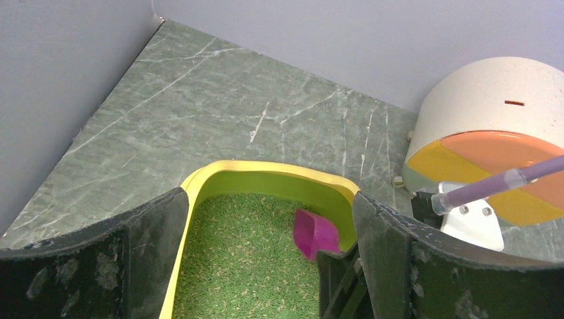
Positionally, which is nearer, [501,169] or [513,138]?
[513,138]

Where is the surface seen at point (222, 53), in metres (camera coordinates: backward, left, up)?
(-0.632, 0.130, 0.238)

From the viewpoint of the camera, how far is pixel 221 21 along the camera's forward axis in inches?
24.21

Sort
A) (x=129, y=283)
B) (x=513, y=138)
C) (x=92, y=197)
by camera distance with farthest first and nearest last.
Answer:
(x=92, y=197)
(x=513, y=138)
(x=129, y=283)

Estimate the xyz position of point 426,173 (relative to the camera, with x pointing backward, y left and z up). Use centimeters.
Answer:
(-47.7, -24.3, -2.0)

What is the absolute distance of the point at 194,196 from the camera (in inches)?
13.91

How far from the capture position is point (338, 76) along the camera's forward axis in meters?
0.649

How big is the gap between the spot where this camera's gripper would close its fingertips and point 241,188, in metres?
0.334

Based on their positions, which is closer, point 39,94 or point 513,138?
point 513,138

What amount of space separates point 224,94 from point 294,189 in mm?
256

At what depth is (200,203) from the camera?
0.465 m

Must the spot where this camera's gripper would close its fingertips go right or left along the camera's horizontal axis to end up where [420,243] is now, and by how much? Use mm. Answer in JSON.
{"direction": "right", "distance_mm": 45}

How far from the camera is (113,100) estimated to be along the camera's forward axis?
1.740 feet

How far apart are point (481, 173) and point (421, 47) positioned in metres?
0.259

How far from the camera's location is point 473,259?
2.55 inches

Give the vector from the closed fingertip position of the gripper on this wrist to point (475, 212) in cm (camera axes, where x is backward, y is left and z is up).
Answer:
(-3.3, -13.1, -1.6)

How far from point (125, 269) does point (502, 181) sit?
0.177 metres

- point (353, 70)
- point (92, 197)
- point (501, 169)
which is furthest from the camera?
point (353, 70)

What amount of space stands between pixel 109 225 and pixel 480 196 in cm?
18.3

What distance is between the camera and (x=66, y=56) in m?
0.434

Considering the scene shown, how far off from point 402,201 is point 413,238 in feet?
1.725

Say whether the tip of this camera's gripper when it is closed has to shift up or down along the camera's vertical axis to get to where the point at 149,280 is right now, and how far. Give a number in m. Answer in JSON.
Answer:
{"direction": "down", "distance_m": 0.027}

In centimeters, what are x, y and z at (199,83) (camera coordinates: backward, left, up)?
(-58.6, 16.6, 15.9)

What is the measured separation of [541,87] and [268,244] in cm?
45.7

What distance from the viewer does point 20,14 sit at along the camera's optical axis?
34.9 cm

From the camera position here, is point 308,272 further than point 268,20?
No

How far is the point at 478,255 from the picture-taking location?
0.069 m
